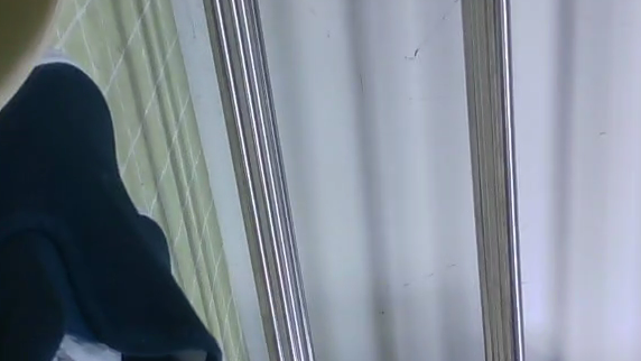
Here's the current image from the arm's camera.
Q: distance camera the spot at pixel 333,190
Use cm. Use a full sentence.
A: The distance from the camera to the spot at pixel 333,190 is 92.5 centimeters.
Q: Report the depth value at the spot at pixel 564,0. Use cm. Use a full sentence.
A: The distance between the lens and the spot at pixel 564,0 is 82.9 centimeters.
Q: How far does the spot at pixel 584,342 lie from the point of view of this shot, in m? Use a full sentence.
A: The range from the camera to the spot at pixel 584,342 is 0.978 meters.
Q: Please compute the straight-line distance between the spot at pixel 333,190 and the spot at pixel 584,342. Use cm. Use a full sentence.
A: The spot at pixel 333,190 and the spot at pixel 584,342 sit about 27.9 centimeters from each other.
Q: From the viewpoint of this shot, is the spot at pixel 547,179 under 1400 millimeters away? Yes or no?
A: yes
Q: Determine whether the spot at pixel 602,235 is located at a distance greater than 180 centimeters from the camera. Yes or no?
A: no
